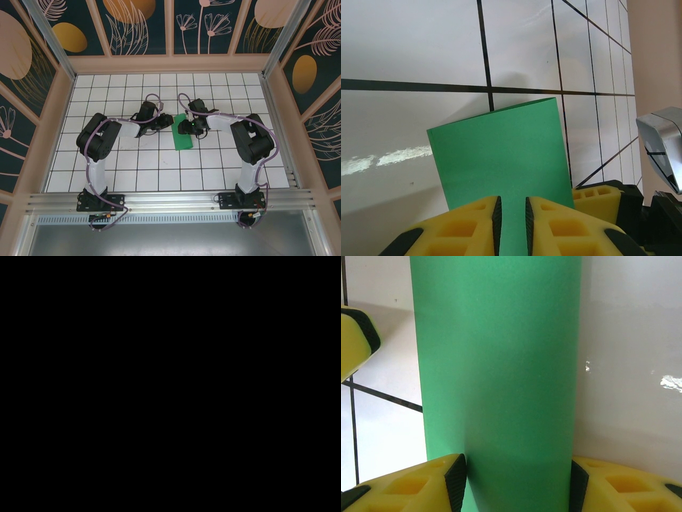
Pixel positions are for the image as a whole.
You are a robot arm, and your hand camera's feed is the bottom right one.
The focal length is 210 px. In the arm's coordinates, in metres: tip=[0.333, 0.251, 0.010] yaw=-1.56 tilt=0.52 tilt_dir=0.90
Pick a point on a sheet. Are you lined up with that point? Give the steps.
Sheet: at (501, 352)
Spot straight below the gripper: (516, 463)
Offset right in the image ≈ 0.005 m, after correcting for the viewing angle (in raw pixels, the point is left of the landing spot)
Offset up in the image ≈ 0.048 m
Image right, in the arm's axes = (cos(yaw), sin(yaw)) = (cos(-1.56), sin(-1.56)) = (0.011, -1.000)
Image up, in the arm's axes = (-sin(yaw), cos(yaw)) = (1.000, 0.011)
Move = offset right × image right + offset up × image up = 0.005 × (0.011, -1.000) + 0.048 × (1.000, 0.011) = (0.048, -0.004) m
New position = tip + move = (0.333, 0.251) + (0.048, -0.004) = (0.381, 0.247) m
Distance to move = √(0.048² + (-0.004)²) = 0.048 m
Lined up (within 0.02 m)? 0.048 ≥ 0.02, so no
